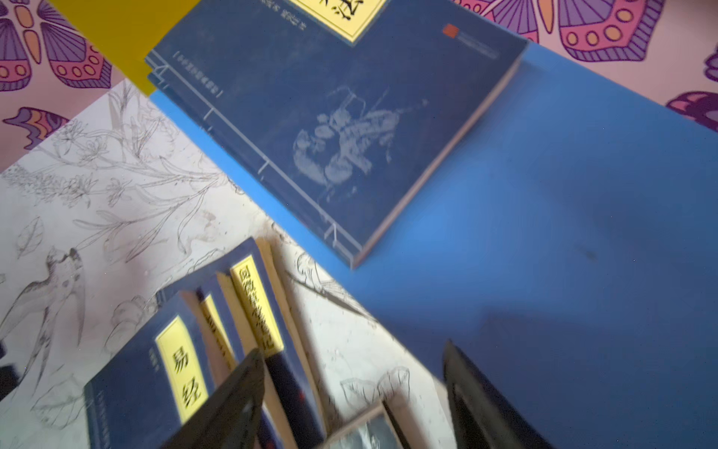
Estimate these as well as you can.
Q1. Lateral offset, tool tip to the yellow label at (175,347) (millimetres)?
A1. 156 mm to the left

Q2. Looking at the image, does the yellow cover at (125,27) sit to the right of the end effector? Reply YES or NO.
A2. NO

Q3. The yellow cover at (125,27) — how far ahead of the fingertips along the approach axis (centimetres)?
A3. 11.9 cm

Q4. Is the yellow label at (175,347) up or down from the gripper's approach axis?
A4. down

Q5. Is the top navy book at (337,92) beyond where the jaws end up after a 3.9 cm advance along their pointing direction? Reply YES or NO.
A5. YES

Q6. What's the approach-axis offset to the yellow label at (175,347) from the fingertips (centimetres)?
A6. 9.4 cm

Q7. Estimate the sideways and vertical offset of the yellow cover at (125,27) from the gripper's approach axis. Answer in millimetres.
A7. 131 mm to the left; 115 mm up

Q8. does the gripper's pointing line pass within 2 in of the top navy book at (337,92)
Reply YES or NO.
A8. NO

